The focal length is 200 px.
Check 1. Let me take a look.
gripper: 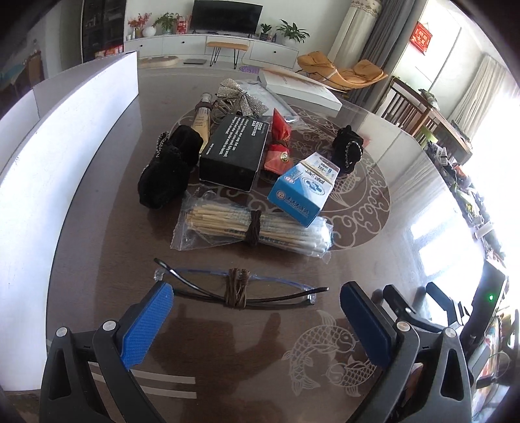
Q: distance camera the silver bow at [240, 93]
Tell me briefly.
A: Around 25 cm.
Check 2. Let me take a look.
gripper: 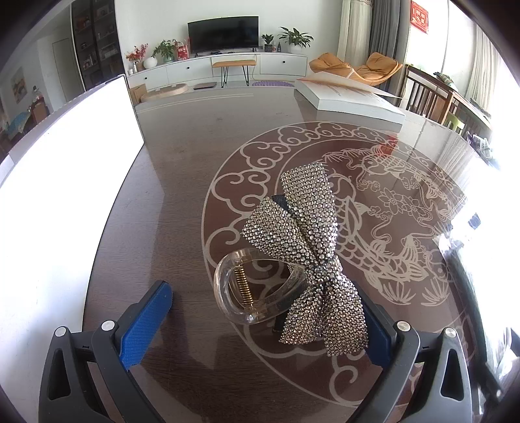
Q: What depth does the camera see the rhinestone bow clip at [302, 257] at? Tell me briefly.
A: 8 cm from the camera.
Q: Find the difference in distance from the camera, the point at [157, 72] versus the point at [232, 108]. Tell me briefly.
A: Depth difference is 155 cm.
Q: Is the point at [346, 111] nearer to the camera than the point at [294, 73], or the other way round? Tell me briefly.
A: Should be the point at [346, 111].
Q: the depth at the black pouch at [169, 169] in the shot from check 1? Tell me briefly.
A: 16 cm.
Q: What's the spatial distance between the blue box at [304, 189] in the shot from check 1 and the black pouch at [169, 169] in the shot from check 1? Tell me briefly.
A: Approximately 11 cm.
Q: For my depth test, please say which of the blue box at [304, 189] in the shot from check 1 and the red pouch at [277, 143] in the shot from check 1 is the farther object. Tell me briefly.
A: The farther one is the red pouch.
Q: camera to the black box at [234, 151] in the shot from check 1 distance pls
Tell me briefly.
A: 19 cm, roughly.
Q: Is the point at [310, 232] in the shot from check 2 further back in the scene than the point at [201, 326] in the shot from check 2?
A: no
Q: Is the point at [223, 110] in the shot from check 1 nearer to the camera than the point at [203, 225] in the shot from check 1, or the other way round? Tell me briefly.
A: The point at [203, 225] in the shot from check 1 is closer.
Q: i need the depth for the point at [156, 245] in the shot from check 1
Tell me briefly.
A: 16 cm from the camera.
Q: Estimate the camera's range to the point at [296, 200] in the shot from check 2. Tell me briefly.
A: Estimated at 8 cm.
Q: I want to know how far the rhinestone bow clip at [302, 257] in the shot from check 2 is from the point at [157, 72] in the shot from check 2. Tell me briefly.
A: The distance is about 297 cm.
